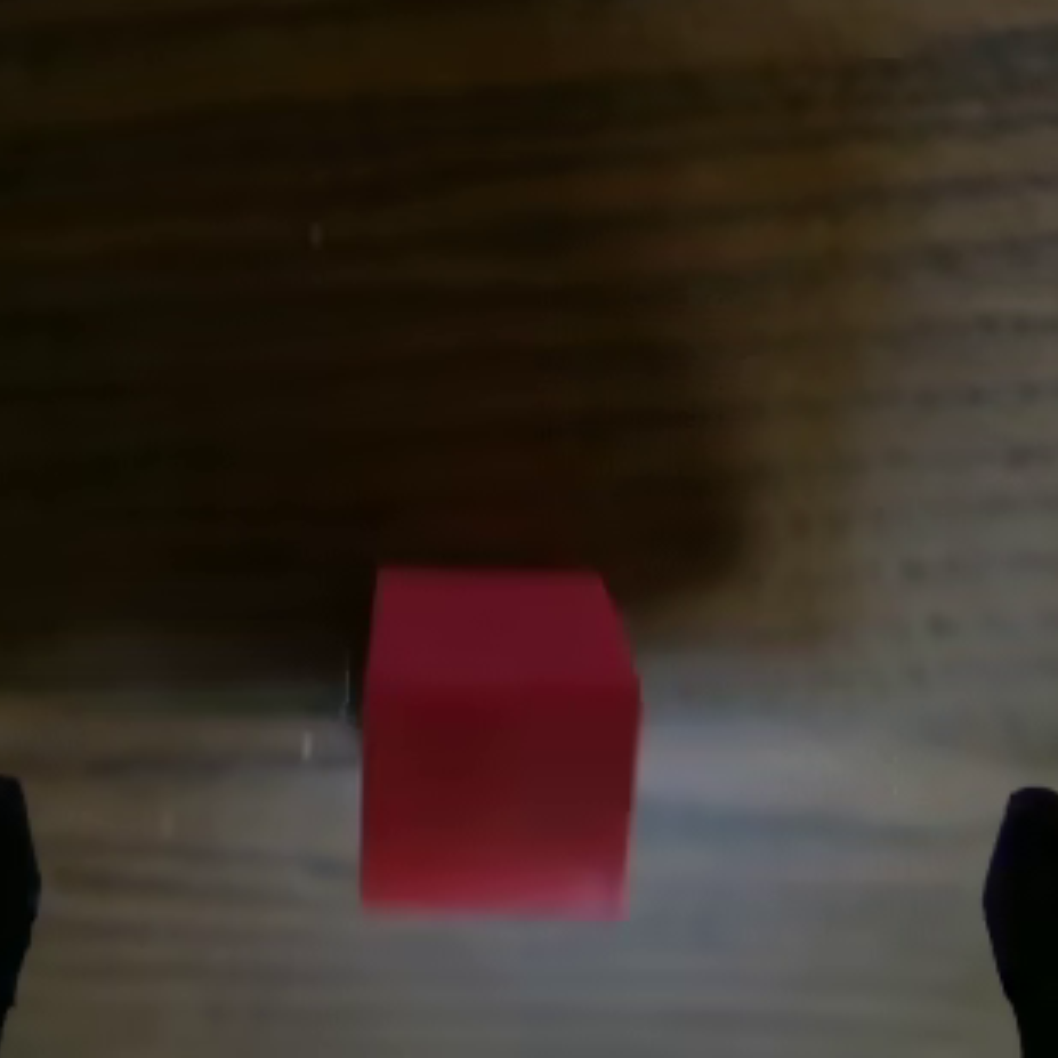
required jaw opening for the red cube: 1 inch
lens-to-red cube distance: 4 inches
